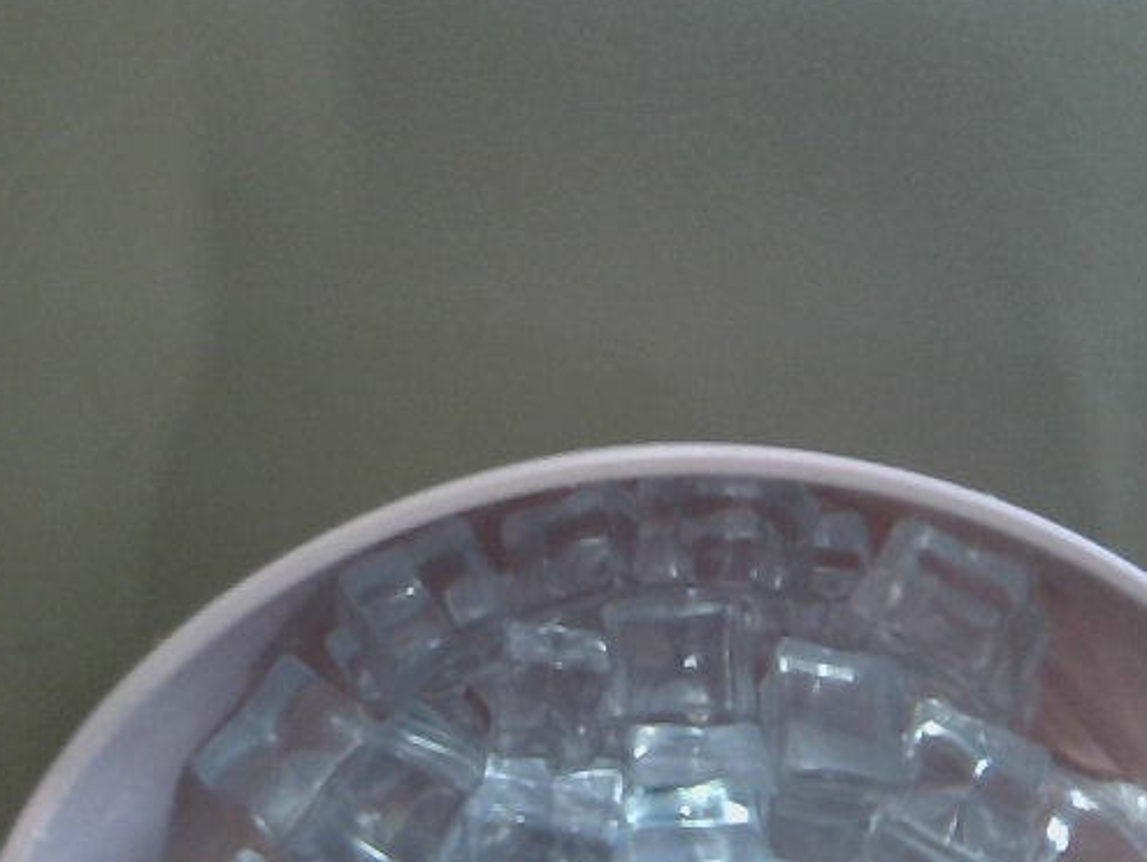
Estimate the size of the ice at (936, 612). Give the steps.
True size ≈ 3.1 cm
Edges: (861, 581), (1039, 655)
Size in pixels = sqrt((1039 - 861)^2 + (655 - 581)^2) = 193 px
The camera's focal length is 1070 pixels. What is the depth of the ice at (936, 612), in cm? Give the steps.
Depth = focal length * true size / size in pixels = 1070 * 3.1 / 193 = 17.2 cm
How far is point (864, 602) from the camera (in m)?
0.177
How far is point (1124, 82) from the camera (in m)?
0.221
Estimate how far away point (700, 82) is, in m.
0.222
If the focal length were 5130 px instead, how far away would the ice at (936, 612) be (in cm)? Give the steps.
Depth = focal length * true size / size in pixels = 5130 * 3.1 / 193 = 82.4 cm
